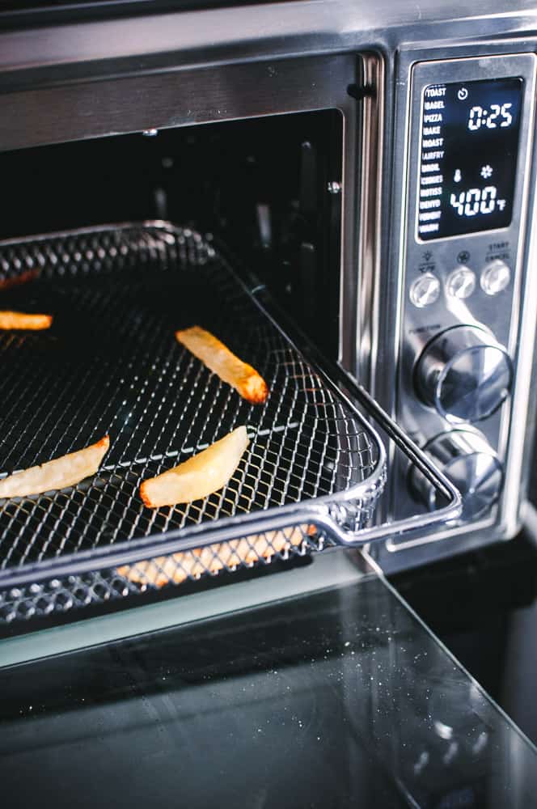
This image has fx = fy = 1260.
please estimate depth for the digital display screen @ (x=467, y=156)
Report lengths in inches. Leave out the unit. 21.1
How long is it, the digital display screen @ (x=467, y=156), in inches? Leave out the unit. 2.7
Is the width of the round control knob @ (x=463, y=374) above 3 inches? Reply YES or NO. NO.
